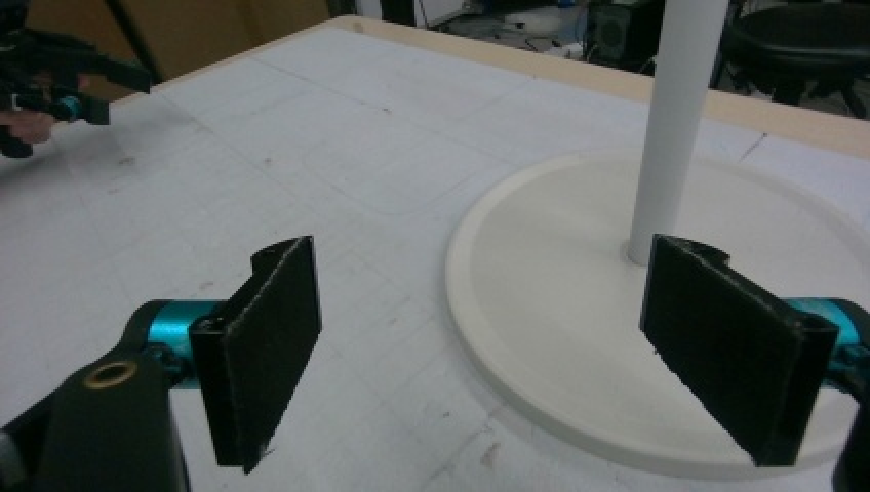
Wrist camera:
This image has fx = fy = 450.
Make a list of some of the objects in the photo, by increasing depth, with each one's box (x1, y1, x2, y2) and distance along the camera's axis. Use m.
- white round base stand: [445, 154, 870, 480], 0.215 m
- black stool: [720, 4, 870, 119], 0.851 m

